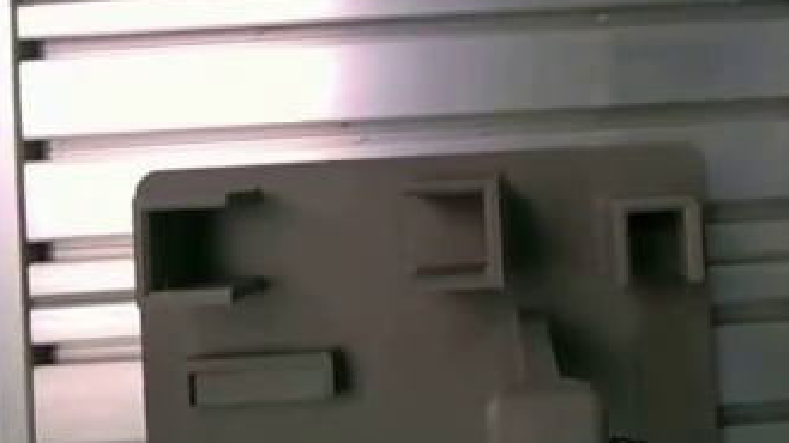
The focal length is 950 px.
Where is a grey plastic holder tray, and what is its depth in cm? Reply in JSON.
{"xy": [380, 338], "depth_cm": 36.2}
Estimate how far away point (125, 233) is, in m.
0.369
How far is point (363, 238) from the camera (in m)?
0.364
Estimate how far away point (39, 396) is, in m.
0.365
